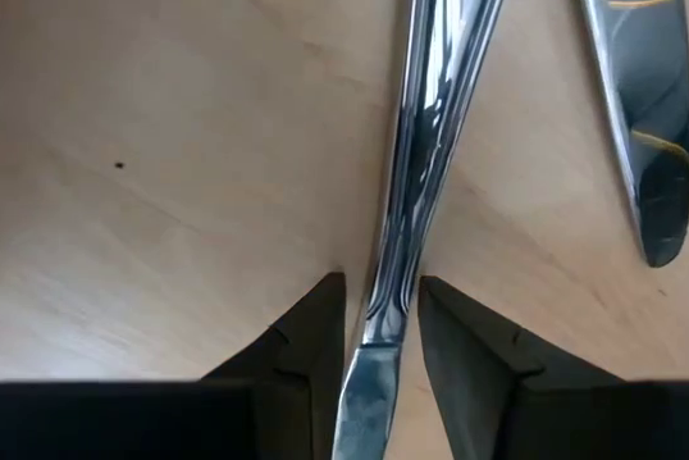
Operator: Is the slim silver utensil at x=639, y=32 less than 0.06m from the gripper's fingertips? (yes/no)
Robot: No.
